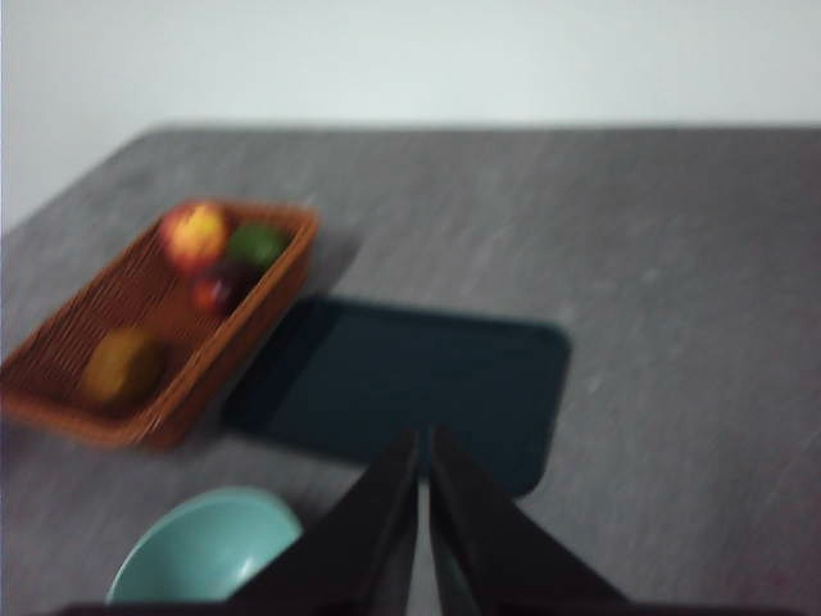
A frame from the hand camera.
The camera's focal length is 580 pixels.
Query: What planar nudge makes the fingers point straight at the teal bowl seen at (214, 539)?
1. 13.7 centimetres to the right, 21.3 centimetres down 2. 13.7 centimetres to the right, 21.3 centimetres up 3. 13.7 centimetres to the left, 21.3 centimetres up 4. 13.7 centimetres to the left, 21.3 centimetres down
Result: 4. 13.7 centimetres to the left, 21.3 centimetres down
Query: what's the side-to-side gap from the fingers to the dark tray seen at (349, 372)
1. 6.1 centimetres to the right 2. 6.1 centimetres to the left
Result: 2. 6.1 centimetres to the left
Query: What's the along-axis gap between the gripper tips and the dark tray seen at (349, 372)?
1. 66.2 centimetres 2. 17.3 centimetres 3. 33.8 centimetres
Result: 3. 33.8 centimetres
Query: How far ahead of your fingertips is the teal bowl seen at (214, 539), counting only the way the gripper faces?
1. 3.4 centimetres 2. 20.0 centimetres 3. 11.1 centimetres 4. 6.1 centimetres
Result: 2. 20.0 centimetres
